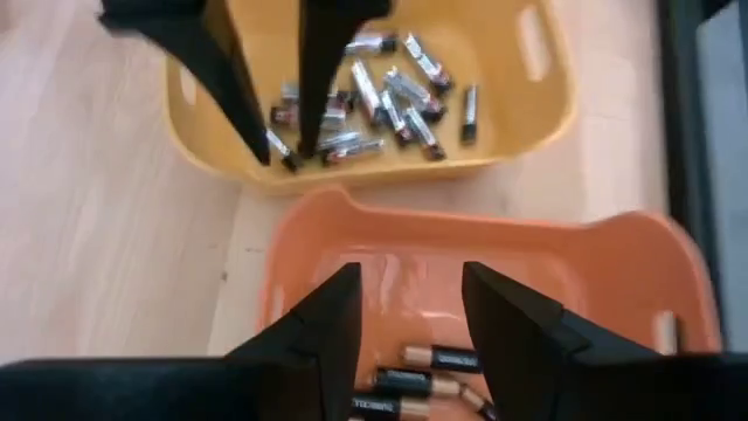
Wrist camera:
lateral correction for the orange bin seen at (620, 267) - Right
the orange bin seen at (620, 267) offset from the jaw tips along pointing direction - 8.6 centimeters
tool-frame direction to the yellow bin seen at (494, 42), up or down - Up
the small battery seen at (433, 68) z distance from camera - 25.5 centimeters
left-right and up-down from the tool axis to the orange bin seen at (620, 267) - 12.1 centimeters to the right / 4.4 centimeters down
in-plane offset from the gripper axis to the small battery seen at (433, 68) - 2.7 centimeters to the right / 5.7 centimeters up
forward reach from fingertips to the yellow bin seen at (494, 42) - 17.6 centimeters
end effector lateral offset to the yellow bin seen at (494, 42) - 6.6 centimeters to the right
